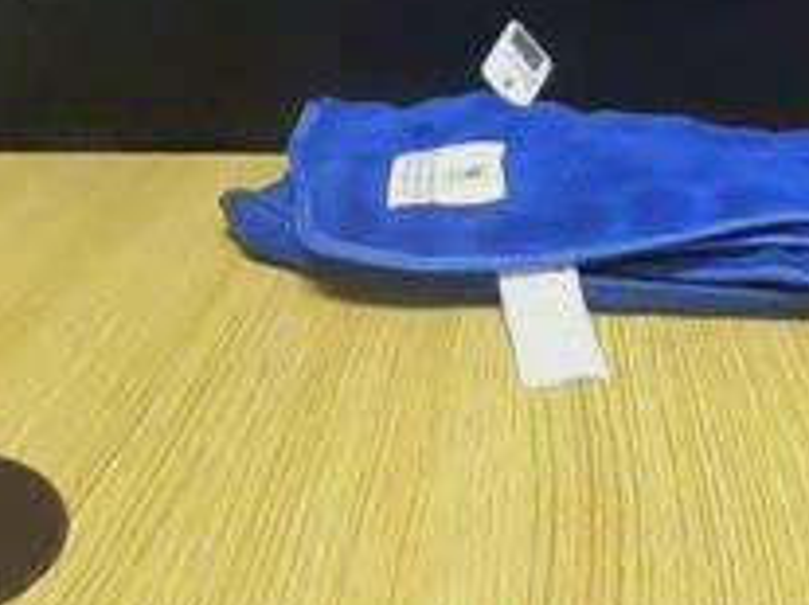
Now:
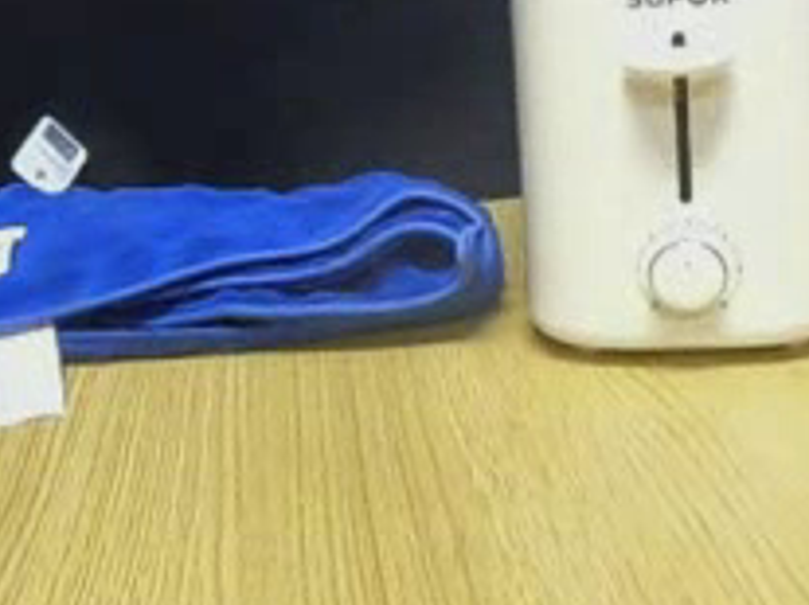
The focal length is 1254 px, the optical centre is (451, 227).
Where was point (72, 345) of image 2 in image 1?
[595, 293]
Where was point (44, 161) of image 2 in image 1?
[513, 70]
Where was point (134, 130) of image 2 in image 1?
[601, 43]
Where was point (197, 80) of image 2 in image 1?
out of view
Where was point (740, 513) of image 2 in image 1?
out of view
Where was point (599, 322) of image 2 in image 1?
out of view
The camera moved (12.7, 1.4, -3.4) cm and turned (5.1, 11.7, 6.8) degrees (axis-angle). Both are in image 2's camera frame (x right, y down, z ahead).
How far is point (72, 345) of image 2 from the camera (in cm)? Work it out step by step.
Match in image 1: (595, 293)
Lens distortion: too large to triangulate
Depth ≈ 52.1 cm
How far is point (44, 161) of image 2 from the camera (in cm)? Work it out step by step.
Match in image 1: (513, 70)
Lens distortion: too large to triangulate
Depth ≈ 67.5 cm
